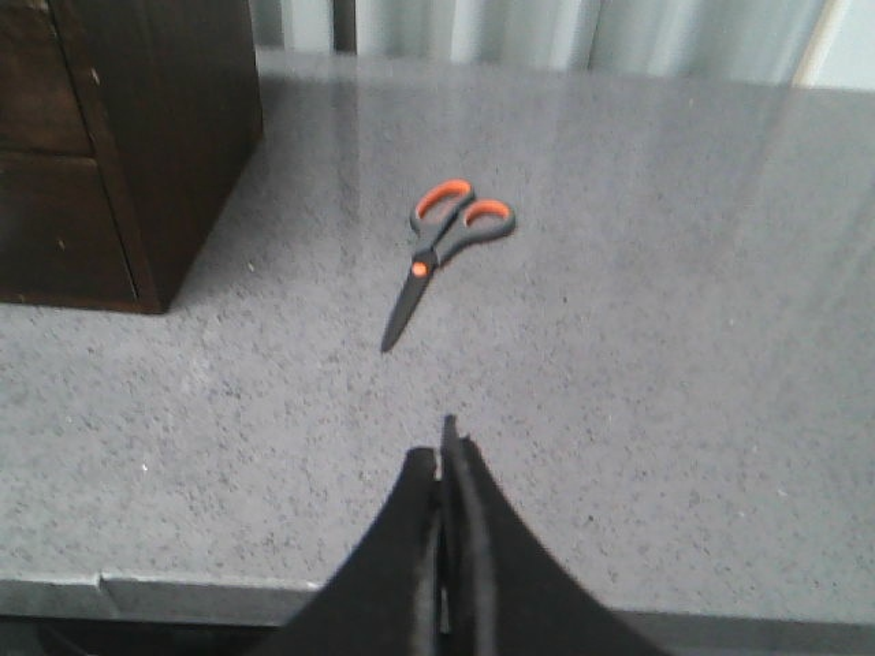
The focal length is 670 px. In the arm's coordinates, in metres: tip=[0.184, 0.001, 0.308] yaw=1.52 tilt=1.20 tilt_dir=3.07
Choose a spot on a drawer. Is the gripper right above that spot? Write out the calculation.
Drawer: at (59, 239)
Spot straight below the gripper: below the picture
Error right in the picture ≈ -0.211 m
Error up in the picture ≈ 0.251 m
Picture right, in the arm's axes = (cos(yaw), sin(yaw)) = (cos(1.52), sin(1.52)) = (0.051, 0.999)
Picture up, in the arm's axes = (-sin(yaw), cos(yaw)) = (-0.999, 0.051)
Move = error right × picture right + error up × picture up = -0.211 × (0.051, 0.999) + 0.251 × (-0.999, 0.051) = (-0.262, -0.198) m
New position = tip + move = (0.184, 0.001) + (-0.262, -0.198) = (-0.078, -0.197) m
Distance to move = √((-0.262)² + (-0.198)²) = 0.328 m
Lined up (within 0.02 m)? 0.328 ≥ 0.02, so no
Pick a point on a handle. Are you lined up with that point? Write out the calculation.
Handle: at (487, 219)
Spot straight below the gripper: below the picture
Error right in the picture ≈ 0.046 m
Error up in the picture ≈ 0.378 m
Picture right, in the arm's axes = (cos(yaw), sin(yaw)) = (cos(1.52), sin(1.52)) = (0.051, 0.999)
Picture up, in the arm's axes = (-sin(yaw), cos(yaw)) = (-0.999, 0.051)
Move = error right × picture right + error up × picture up = 0.046 × (0.051, 0.999) + 0.378 × (-0.999, 0.051) = (-0.375, 0.065) m
New position = tip + move = (0.184, 0.001) + (-0.375, 0.065) = (-0.191, 0.066) m
Distance to move = √((-0.375)² + 0.065²) = 0.381 m
Lined up (within 0.02 m)? 0.381 ≥ 0.02, so no
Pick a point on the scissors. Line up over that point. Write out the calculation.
Scissors: at (451, 219)
Spot straight below the gripper: below the picture
Error right in the picture ≈ 0.017 m
Error up in the picture ≈ 0.368 m
Picture right, in the arm's axes = (cos(yaw), sin(yaw)) = (cos(1.52), sin(1.52)) = (0.051, 0.999)
Picture up, in the arm's axes = (-sin(yaw), cos(yaw)) = (-0.999, 0.051)
Move = error right × picture right + error up × picture up = 0.017 × (0.051, 0.999) + 0.368 × (-0.999, 0.051) = (-0.367, 0.036) m
New position = tip + move = (0.184, 0.001) + (-0.367, 0.036) = (-0.183, 0.037) m
Distance to move = √((-0.367)² + 0.036²) = 0.369 m
Lined up already (within 0.02 m)? 0.369 ≥ 0.02, so no
